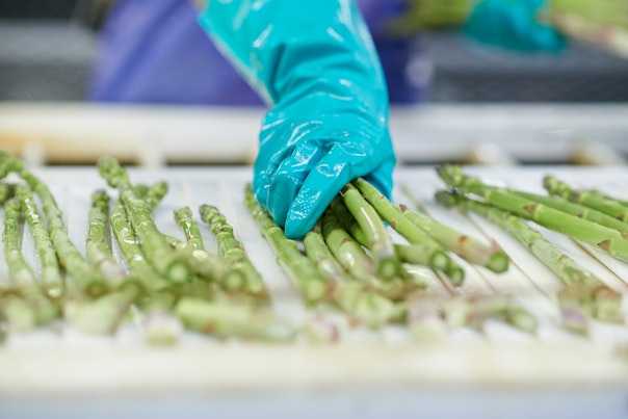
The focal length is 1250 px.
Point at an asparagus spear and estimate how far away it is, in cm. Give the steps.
Position in the image: (555, 262)
Opposite edges: (441, 191), (618, 320)
Size in the image = sqrt((618 - 441)^2 + (320 - 191)^2) = 219 px
True size: about 14.0 cm
Distance = focal length * true size / size in the image = 1250 * 14.0 / 219 = 79.9 cm
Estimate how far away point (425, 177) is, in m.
1.020
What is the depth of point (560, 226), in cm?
86.5
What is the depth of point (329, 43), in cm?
92.8
